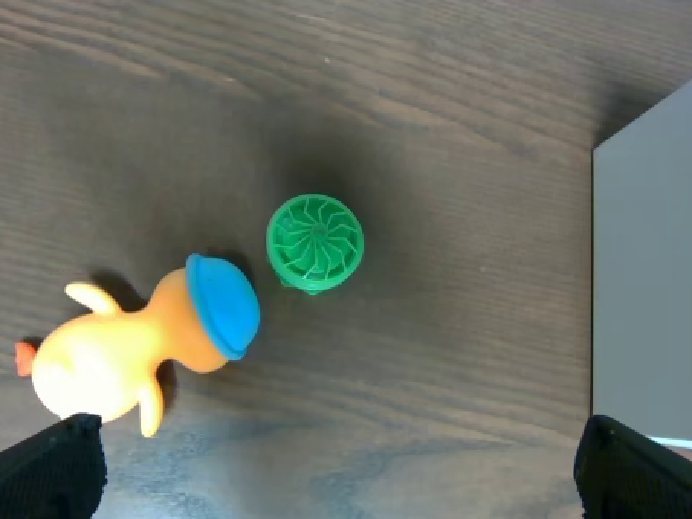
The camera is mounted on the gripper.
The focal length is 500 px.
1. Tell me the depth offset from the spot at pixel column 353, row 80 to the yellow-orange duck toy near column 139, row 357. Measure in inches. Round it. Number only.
-4
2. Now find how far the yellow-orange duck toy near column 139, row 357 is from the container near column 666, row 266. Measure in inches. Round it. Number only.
10
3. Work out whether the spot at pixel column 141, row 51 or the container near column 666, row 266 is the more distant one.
spot at pixel column 141, row 51
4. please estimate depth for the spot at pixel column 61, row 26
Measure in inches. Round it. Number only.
12
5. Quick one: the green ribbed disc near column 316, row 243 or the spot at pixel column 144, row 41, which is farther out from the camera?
spot at pixel column 144, row 41
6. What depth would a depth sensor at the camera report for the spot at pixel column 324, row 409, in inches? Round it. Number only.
10
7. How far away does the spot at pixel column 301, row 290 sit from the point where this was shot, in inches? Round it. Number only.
11
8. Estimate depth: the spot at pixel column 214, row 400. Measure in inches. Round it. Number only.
10
